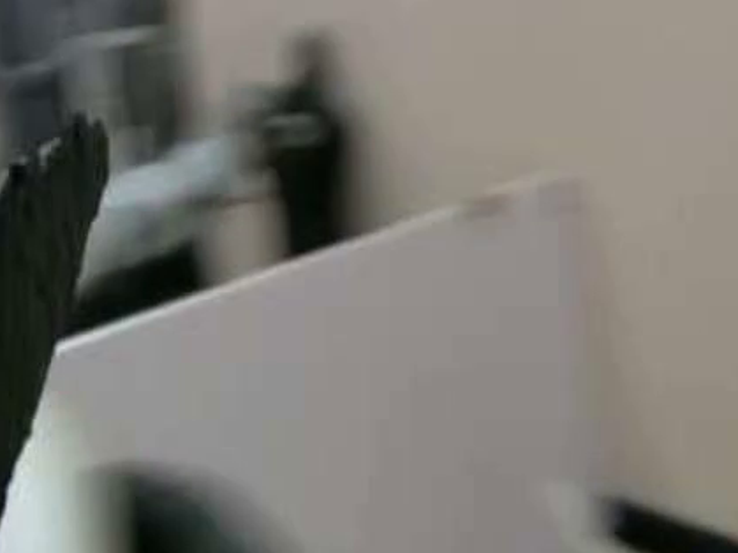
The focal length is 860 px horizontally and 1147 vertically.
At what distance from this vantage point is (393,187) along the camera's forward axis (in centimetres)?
150.0

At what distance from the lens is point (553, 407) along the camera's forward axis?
3.928ft

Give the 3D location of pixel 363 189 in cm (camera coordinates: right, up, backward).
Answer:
(-0.7, 12.2, -156.5)

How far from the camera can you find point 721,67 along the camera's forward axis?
0.96m

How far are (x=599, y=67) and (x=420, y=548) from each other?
1.666 feet

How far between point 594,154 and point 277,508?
538mm

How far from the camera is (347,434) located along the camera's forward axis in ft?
3.25

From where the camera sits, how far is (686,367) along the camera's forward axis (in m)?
1.10

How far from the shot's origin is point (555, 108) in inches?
46.02

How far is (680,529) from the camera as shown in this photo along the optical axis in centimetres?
116.0

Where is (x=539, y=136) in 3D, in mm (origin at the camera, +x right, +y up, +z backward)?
(243, 150, -1202)

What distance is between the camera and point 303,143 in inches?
64.21

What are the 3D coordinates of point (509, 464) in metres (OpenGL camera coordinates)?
(0.187, -0.182, -1.150)

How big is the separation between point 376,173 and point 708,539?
703mm

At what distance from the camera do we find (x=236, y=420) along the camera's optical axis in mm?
905
